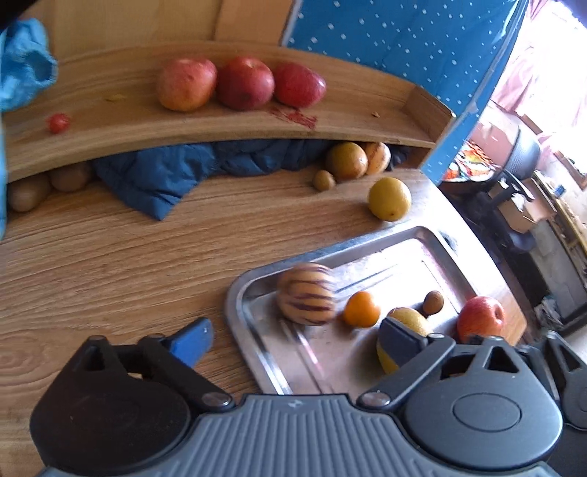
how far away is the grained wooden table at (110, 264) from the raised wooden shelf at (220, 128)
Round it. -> about 17 cm
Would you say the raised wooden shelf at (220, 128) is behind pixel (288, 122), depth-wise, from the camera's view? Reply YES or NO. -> NO
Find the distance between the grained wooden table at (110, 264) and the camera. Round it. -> about 20 cm
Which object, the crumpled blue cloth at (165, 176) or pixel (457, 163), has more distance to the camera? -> pixel (457, 163)
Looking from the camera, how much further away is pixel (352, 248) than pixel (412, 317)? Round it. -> about 7 cm
